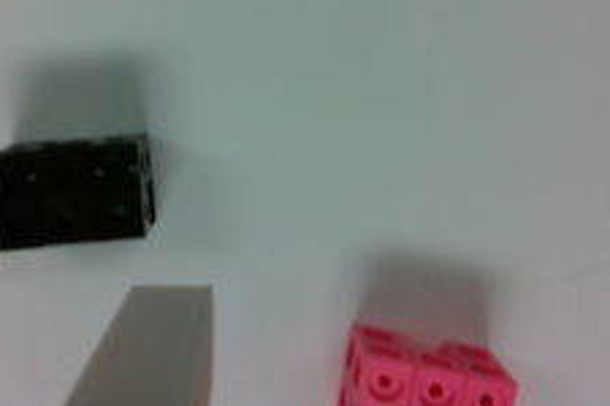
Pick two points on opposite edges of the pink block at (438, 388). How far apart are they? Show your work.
Physical size ~ 1.7 cm
Edge pixels: (416, 384), (461, 392)
Size in the image = sqrt((461 - 416)**2 + (392 - 384)**2) = 46 px
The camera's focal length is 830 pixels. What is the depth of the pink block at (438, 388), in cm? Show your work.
Distance = focal length * physical size / size in the image = 830 * 1.7 / 46 = 30.7 cm
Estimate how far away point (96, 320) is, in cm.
35.5
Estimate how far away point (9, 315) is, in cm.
35.4
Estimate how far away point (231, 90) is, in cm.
35.0
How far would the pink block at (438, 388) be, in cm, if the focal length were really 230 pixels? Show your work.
Distance = focal length * physical size / size in the image = 230 * 1.7 / 46 = 8.5 cm
